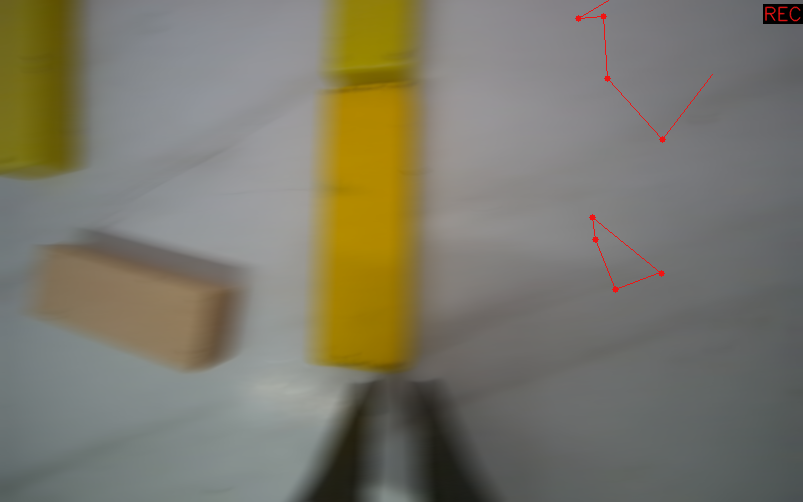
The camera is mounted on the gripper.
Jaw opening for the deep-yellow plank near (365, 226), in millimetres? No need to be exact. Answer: I'd put it at 30 millimetres.
